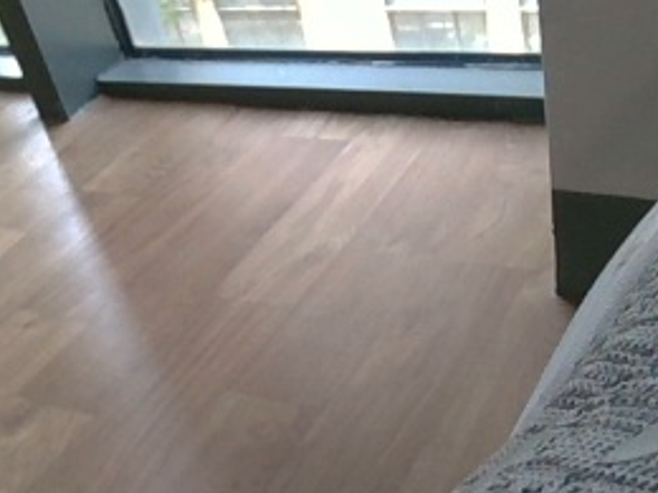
How far is the spot at pixel <201, 198> from the spot at pixel <122, 21>? I need it in mm. Answer: about 473 mm
In this picture, how far from the camera is the spot at pixel <180, 471>? I need it in mm. Answer: about 891 mm
camera to the spot at pixel <644, 400> distance pls
I need it in mm. Answer: about 104 mm
Range to the spot at pixel <132, 289>? I need it in mm. Answer: about 1191 mm
If you measured straight from the spot at pixel <482, 264> to the spot at pixel <180, 471> with a ruler, what would you get? I need it in mm. Answer: about 387 mm
does the spot at pixel <122, 21> sit closer to the lens than the spot at pixel <198, 393> does
Reply YES or NO. Answer: NO
How much more distant than the spot at pixel <482, 264> is the spot at pixel <201, 198>? I need it in mm. Answer: about 283 mm
